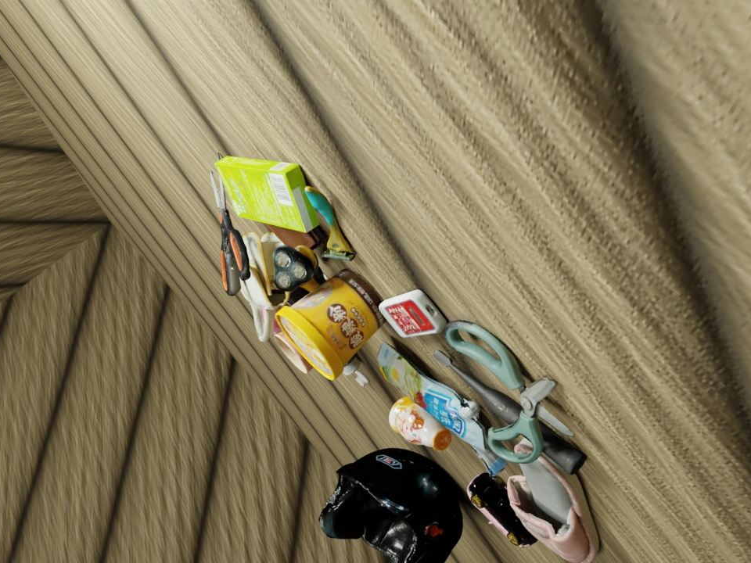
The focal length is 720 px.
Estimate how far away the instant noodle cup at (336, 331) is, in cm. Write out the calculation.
Endpoints: (299, 352), (377, 294)
Actual size ~ 13.2 cm
Size in the image = sqrt((377 - 299)**2 + (352 - 294)**2) = 97 px
Depth = focal length * actual size / size in the image = 720 * 13.2 / 97 = 98.0 cm
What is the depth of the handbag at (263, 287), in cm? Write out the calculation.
Endpoints: (263, 234), (263, 342)
Actual size ~ 17.3 cm
Size in the image = 342 - 234 = 108 px
Depth = focal length * actual size / size in the image = 720 * 17.3 / 108 = 115.3 cm
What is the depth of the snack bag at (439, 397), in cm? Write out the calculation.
Endpoints: (378, 351), (485, 434)
Actual size ~ 18.7 cm
Size in the image = sqrt((485 - 378)**2 + (434 - 351)**2) = 135 px
Depth = focal length * actual size / size in the image = 720 * 18.7 / 135 = 99.7 cm
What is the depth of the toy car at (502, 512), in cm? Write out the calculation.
Endpoints: (475, 476), (532, 544)
Actual size ~ 13.1 cm
Size in the image = sqrt((532 - 475)**2 + (544 - 476)**2) = 89 px
Depth = focal length * actual size / size in the image = 720 * 13.1 / 89 = 106.0 cm
